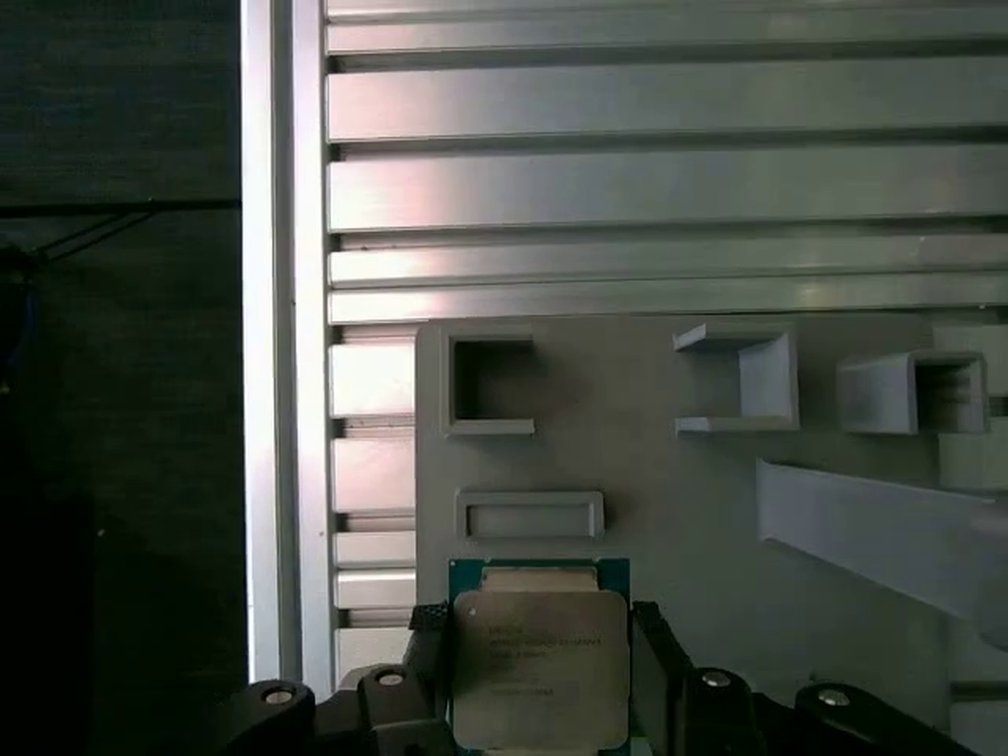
Do you know how wide the shallow rectangular pocket at x=529, y=515 is, in cm? approx. 2.0 cm
Along whichever side is longest, how long is the shallow rectangular pocket at x=529, y=515, in cm? approx. 5.7 cm
Find the real distance, not the image one, between the cpu at x=539, y=670 and the grey fixture plate at x=693, y=474. In cm, please. approx. 13.4 cm
Give me the range from the camera to the shallow rectangular pocket at x=529, y=515. In cm, please. approx. 24.9 cm
Find which of the slatted aluminium table at x=629, y=175 and the cpu at x=539, y=670 lies farther from the camera. the slatted aluminium table
the depth at the grey fixture plate at x=693, y=474, in cm? approx. 25.8 cm
